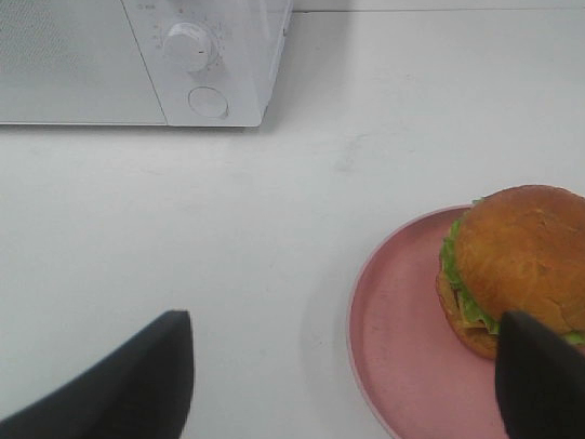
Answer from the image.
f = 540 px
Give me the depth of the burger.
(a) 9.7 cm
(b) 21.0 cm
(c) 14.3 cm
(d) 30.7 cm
(d)
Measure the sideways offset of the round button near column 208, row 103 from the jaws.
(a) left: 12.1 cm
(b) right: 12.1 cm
(a)
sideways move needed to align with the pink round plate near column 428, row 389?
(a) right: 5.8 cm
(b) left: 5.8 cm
(a)
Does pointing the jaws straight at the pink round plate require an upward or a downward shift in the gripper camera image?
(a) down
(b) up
(a)
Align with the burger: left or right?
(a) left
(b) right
(b)
